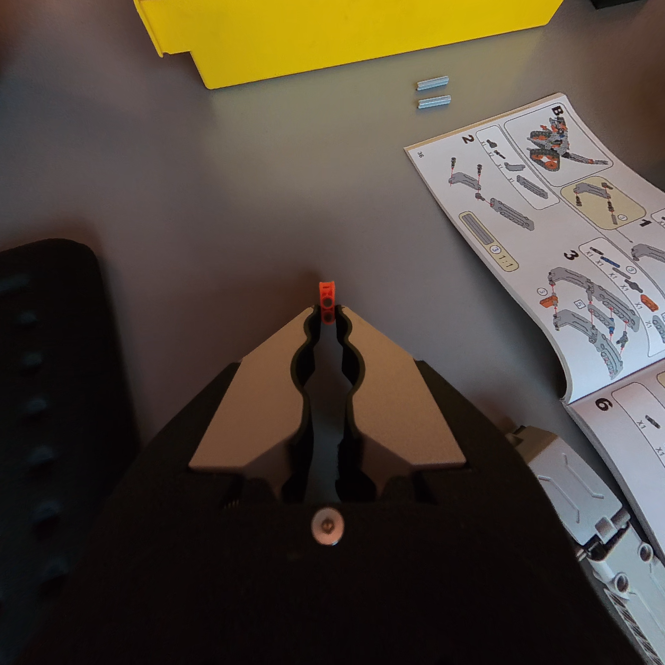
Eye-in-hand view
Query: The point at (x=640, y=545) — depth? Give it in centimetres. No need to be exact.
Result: 11
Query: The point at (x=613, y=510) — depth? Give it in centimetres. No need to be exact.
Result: 11
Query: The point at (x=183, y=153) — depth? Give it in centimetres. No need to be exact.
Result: 18
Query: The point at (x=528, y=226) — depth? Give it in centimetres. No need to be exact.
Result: 16
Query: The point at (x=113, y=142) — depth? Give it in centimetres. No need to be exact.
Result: 18
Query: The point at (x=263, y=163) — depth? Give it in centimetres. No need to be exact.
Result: 18
